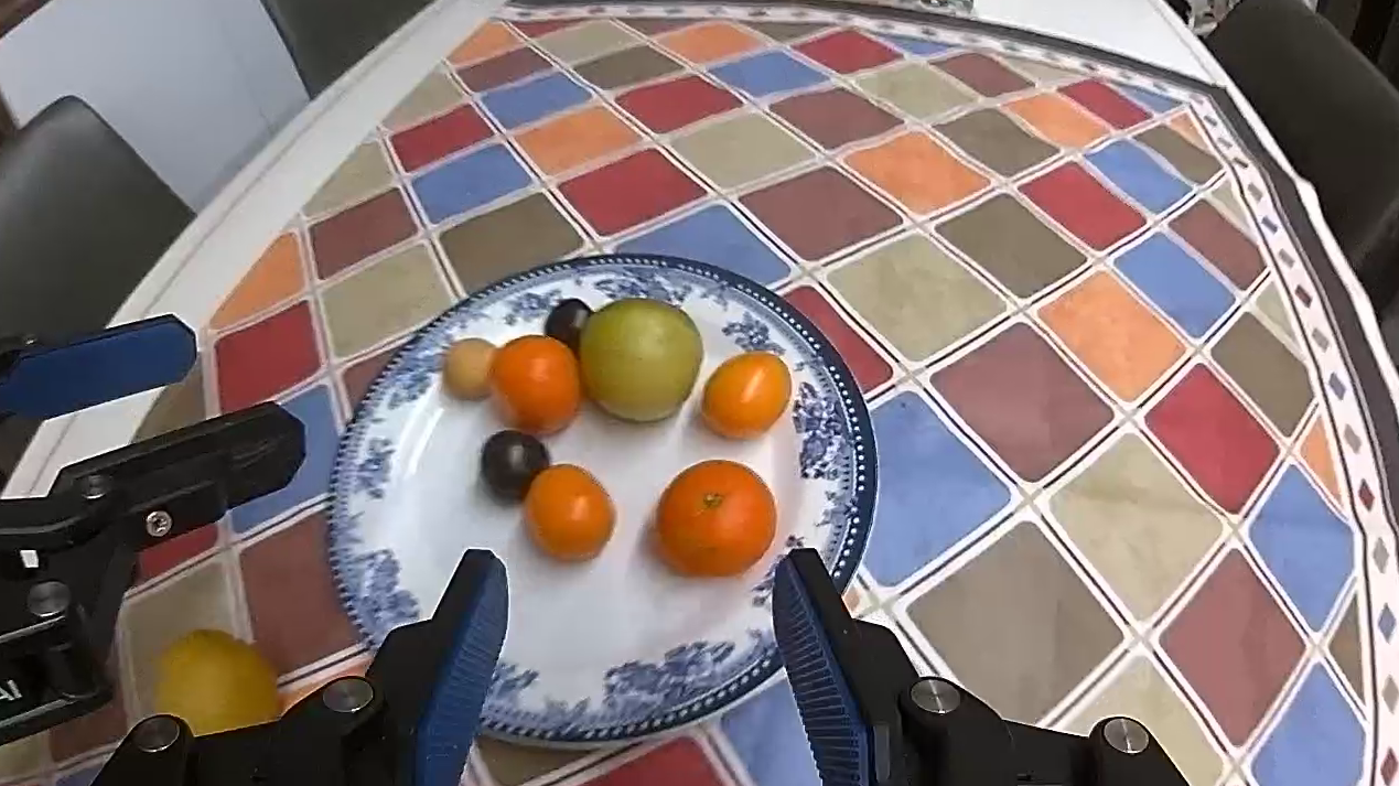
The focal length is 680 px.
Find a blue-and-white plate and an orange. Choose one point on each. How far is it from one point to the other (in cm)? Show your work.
Blue-and-white plate: at (620, 646), depth ≈ 21.8 cm
Orange: at (718, 512), depth ≈ 21.4 cm
Offset in the image plane ≈ 5.7 cm
Depth offset = 21.8 - 21.4 = 0.4 cm
Total distance = √(offset in the image plane² + depth offset²) = √(5.7² + 0.4²) = 5.7 cm
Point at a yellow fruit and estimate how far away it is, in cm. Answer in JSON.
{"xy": [216, 681], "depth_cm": 18.4}
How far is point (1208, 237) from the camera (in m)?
0.310
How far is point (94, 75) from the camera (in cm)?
65.0
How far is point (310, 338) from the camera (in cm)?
33.9
